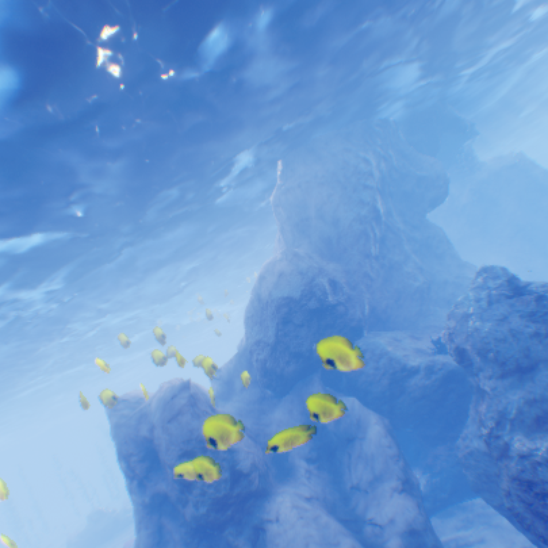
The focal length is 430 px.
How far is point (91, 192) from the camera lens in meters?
13.3

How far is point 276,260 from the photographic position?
14026 millimetres

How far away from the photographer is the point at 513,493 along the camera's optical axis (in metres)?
7.74

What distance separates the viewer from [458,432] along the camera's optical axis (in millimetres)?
11586

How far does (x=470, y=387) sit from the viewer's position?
37.0 ft

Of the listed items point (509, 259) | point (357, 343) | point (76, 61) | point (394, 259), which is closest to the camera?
point (76, 61)

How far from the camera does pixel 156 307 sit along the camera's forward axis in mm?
31920

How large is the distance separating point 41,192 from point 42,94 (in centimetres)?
369

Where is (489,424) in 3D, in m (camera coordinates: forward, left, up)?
(8.89, -4.45, -3.13)

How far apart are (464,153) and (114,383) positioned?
5584cm

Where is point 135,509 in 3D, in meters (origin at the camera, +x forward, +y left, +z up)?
(11.62, 3.87, -6.62)

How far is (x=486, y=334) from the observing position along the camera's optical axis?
9.93 meters

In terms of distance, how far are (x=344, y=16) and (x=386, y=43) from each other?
3.07 meters

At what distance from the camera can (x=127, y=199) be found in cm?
1484

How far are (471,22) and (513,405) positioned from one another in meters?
14.1

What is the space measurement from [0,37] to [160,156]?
610cm

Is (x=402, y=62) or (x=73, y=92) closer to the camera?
(x=73, y=92)

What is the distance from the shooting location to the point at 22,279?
635 inches

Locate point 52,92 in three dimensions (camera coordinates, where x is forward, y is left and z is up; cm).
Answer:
(910, 460, 372)

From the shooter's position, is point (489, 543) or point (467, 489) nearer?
point (489, 543)

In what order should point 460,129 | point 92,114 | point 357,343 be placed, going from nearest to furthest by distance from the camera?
point 92,114, point 357,343, point 460,129

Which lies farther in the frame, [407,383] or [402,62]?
[402,62]

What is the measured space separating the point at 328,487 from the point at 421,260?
11154mm
